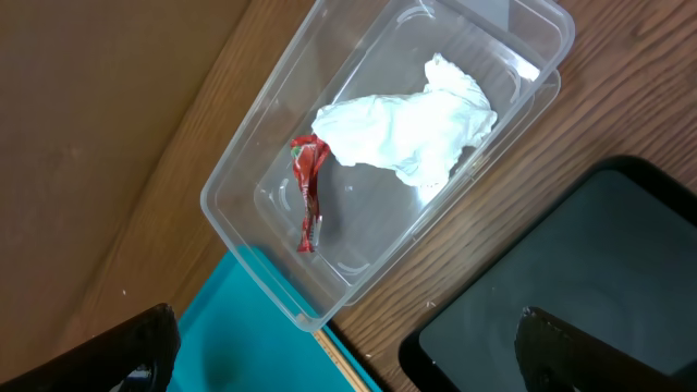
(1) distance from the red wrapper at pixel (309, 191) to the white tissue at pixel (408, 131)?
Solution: 12.4 centimeters
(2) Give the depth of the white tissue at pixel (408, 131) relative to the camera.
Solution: 33.2 centimeters
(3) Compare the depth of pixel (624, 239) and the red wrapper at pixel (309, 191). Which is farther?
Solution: the red wrapper at pixel (309, 191)
